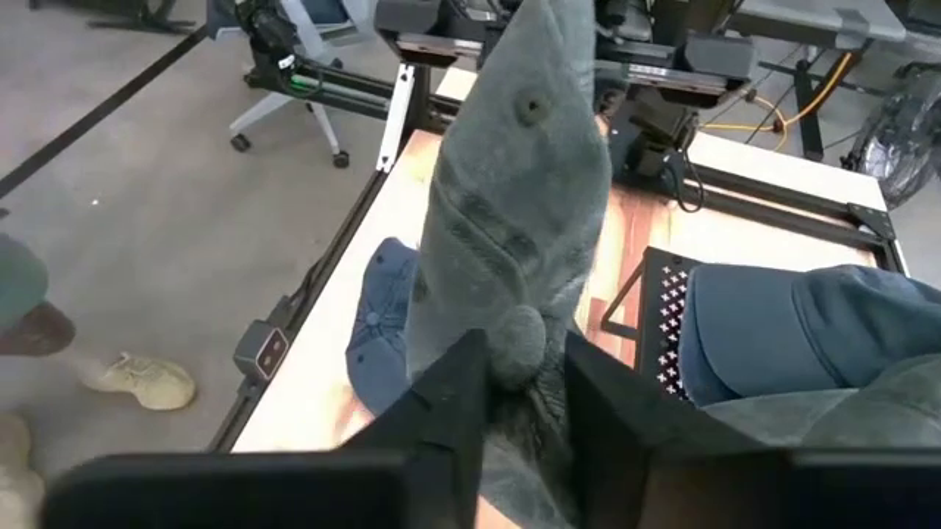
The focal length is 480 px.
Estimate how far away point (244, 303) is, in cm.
154.5
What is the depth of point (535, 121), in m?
0.112
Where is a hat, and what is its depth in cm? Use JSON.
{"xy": [785, 331], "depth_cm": 35.0}
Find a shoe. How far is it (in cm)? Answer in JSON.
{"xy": [152, 379], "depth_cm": 120.9}
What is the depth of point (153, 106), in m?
2.098
